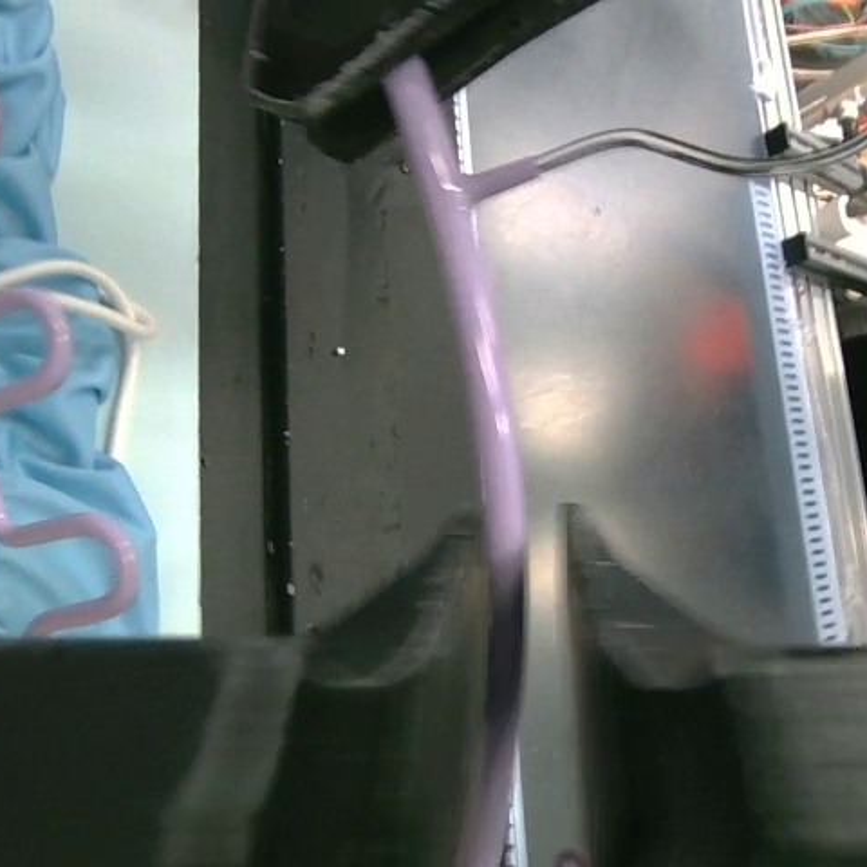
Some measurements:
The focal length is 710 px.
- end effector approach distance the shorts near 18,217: 177 millimeters.
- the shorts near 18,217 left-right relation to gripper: Left.
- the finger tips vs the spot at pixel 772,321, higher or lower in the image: Lower.
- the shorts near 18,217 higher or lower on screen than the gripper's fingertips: Higher.
